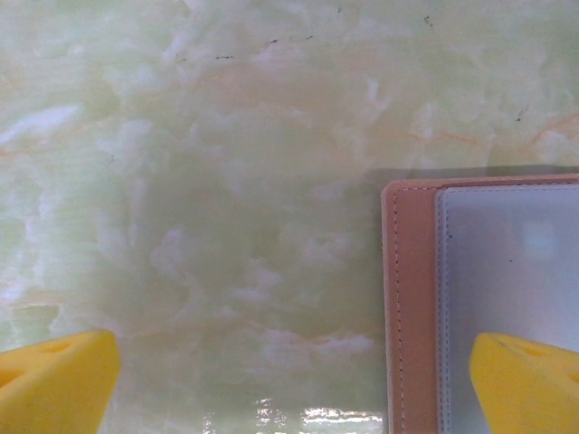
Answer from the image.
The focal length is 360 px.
Q1. Next, the distance between the spot at <124, 309> and the spot at <538, 203>. Answer in inches. Answer in a sentence.
A1. The distance separating the spot at <124, 309> and the spot at <538, 203> is roughly 5.2 inches.

Q2. Estimate the true distance between the spot at <70, 132> and the spot at <80, 220>. Answer in inches. Answer in a sentence.
A2. distance from the spot at <70, 132> to the spot at <80, 220> is roughly 1.2 inches

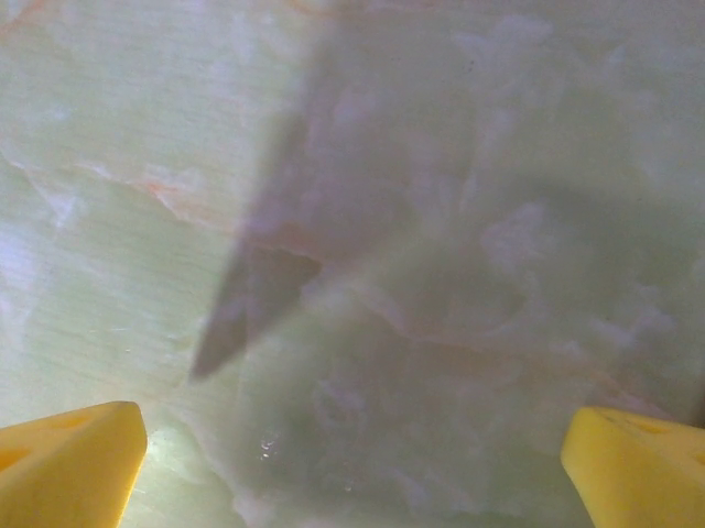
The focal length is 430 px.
Q3. Next, the distance between the spot at <602, 309> and the spot at <44, 157>. Answer in inches. Answer in a sentence.
A3. The distance separating the spot at <602, 309> and the spot at <44, 157> is roughly 5.1 inches.

Q4. Estimate the true distance between the spot at <576, 144> and the spot at <347, 484>. Answer in inches. Answer in a sentence.
A4. distance from the spot at <576, 144> to the spot at <347, 484> is roughly 3.5 inches

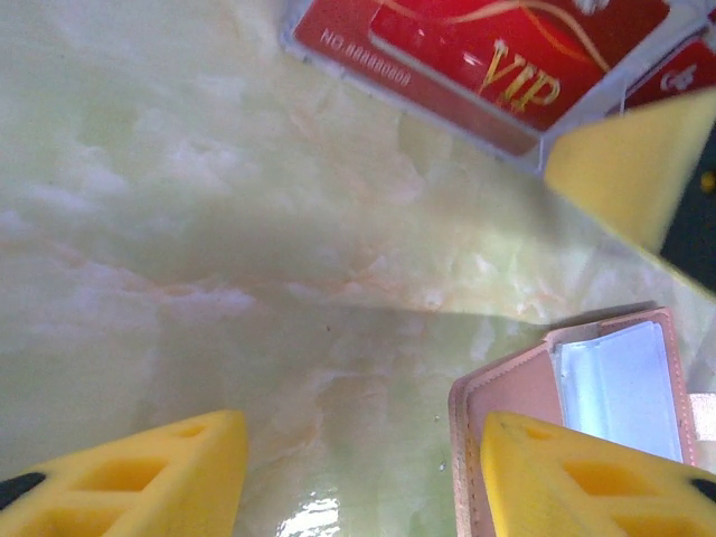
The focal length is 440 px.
Q5. Next, the distance between the spot at <237, 465> and the spot at <451, 38>. Answer in inches. Answer in a sentence.
A5. The distance separating the spot at <237, 465> and the spot at <451, 38> is roughly 4.3 inches.

Q6. Estimate the true distance between the spot at <94, 185> and the spot at <324, 101>. Answer in inches. Answer in a sentence.
A6. distance from the spot at <94, 185> to the spot at <324, 101> is roughly 2.3 inches

